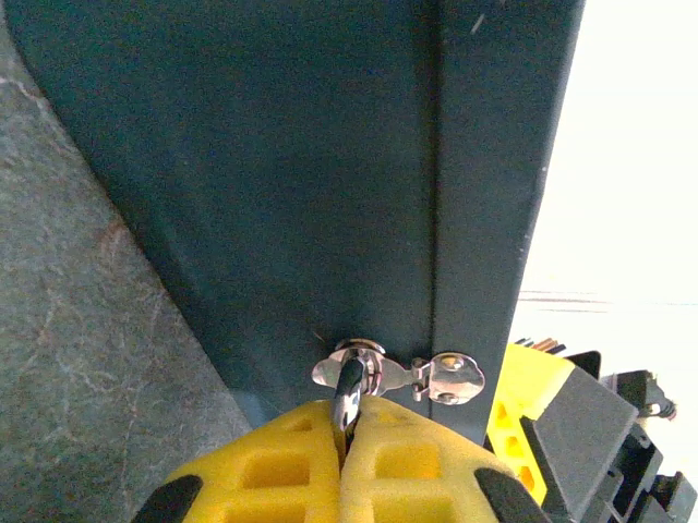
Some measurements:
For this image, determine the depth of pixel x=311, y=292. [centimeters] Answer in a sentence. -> From where the picture was taken, pixel x=311, y=292 is about 8.9 centimeters away.
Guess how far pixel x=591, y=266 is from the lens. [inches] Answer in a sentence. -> In camera coordinates, pixel x=591, y=266 has a depth of 29.1 inches.
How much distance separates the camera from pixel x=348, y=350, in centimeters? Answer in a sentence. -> From the viewpoint of this photo, pixel x=348, y=350 is 9.8 centimeters away.
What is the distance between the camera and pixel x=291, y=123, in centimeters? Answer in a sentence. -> The range from the camera to pixel x=291, y=123 is 6.3 centimeters.
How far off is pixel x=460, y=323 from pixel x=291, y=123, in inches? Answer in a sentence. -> The direct distance between pixel x=291, y=123 and pixel x=460, y=323 works out to 2.0 inches.
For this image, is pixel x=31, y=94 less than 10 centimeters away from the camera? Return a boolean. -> True
